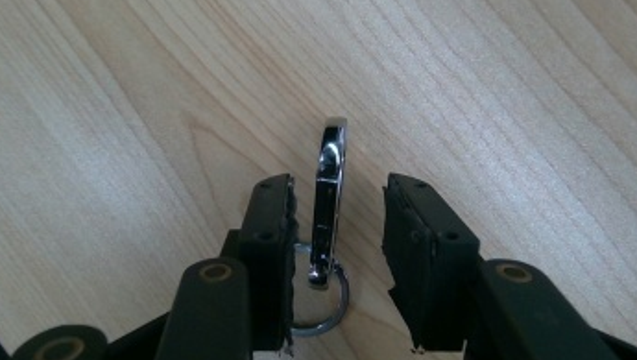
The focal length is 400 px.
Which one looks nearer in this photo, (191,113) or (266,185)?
(266,185)

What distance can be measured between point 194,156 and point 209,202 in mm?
15

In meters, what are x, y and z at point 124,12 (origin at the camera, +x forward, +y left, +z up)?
(0.127, 0.063, 0.054)

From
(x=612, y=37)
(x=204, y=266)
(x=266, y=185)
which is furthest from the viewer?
(x=612, y=37)

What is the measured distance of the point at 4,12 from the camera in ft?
0.43

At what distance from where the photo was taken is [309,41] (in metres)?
0.12

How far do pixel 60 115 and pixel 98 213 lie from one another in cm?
3.5

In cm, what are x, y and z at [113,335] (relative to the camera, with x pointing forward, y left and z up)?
(12.9, 6.8, -5.1)

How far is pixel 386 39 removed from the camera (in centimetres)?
12.2

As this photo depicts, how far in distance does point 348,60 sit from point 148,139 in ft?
0.22

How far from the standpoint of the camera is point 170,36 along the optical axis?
127 millimetres

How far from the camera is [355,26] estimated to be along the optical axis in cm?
12.3

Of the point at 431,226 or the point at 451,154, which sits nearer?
the point at 431,226

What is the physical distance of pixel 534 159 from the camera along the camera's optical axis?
120mm

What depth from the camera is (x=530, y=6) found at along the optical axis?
0.12m

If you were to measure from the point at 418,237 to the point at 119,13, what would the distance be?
0.383 feet

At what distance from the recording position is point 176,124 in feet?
0.42

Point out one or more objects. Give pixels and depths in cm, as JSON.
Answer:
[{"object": "key clip", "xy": [329, 204], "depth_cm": 8.8}]
